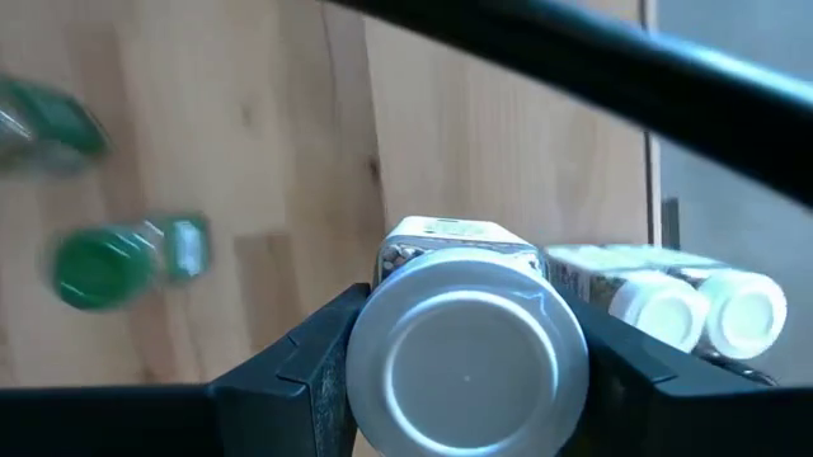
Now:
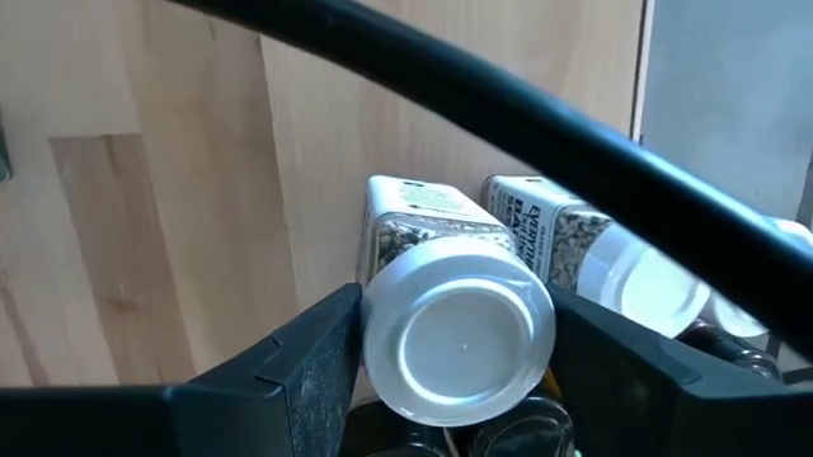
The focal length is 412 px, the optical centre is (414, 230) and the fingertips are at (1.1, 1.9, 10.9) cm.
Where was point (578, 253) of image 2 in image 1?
[607, 301]
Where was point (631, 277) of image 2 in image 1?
[643, 314]
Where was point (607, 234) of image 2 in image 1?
[624, 287]
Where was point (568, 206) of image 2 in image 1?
[598, 270]
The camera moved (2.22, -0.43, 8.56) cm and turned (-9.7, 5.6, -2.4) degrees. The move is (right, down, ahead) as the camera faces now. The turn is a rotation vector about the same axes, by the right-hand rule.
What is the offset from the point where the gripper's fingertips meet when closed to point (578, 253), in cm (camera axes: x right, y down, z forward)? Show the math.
Same point in image 1: (607, 301)
Lens distortion: small
With the camera's turn undone = (607, 301) rotated by (9.7, -5.6, 2.4) degrees = (556, 236)
Shift in x = 556 − 578 = -22 px
Pixels from centre = 556 − 414 = 142 px
Depth = (focal length × move right − pixels from centre × move ahead) ÷ shift = (412 × 2.22 − 142 × 8.56) ÷ (-22) = (914.64 − 1215.52) ÷ (-22) = -300.88 ÷ (-22) = 13.7 cm
Right of the camera = (x − centre x) × depth ÷ focal length = (578 − 414) × 13.7 ÷ 412 = 5.5 cm
Down from the camera = (y − centre y) × depth ÷ focal length = (253 − 230) × 13.7 ÷ 412 = 0.8 cm
Offset = (right, down, depth) − fingertips = (5.5, 0.8, 13.7) − (1.1, 1.9, 10.9) = (4.4, -1.1, 2.8) cm
Between the fingers? no
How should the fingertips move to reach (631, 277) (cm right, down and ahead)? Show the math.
Same point in image 1: (643, 314)
Lens distortion: small
With the camera's turn undone = (643, 314) rotated by (9.7, -5.6, 2.4) degrees = (587, 249)
Shift in x = 587 − 631 = -44 px
Pixels from centre = 587 − 414 = 173 px
Depth = (focal length × move right − pixels from centre × move ahead) ÷ shift = (412 × 2.22 − 173 × 8.56) ÷ (-44) = (914.64 − 1480.88) ÷ (-44) = -566.24 ÷ (-44) = 12.9 cm
Right of the camera = (x − centre x) × depth ÷ focal length = (631 − 414) × 12.9 ÷ 412 = 6.8 cm
Down from the camera = (y − centre y) × depth ÷ focal length = (277 − 230) × 12.9 ÷ 412 = 1.5 cm
Offset = (right, down, depth) − fingertips = (6.8, 1.5, 12.9) − (1.1, 1.9, 10.9) = (5.7, -0.4, 2.0) cm
Between the fingers? no
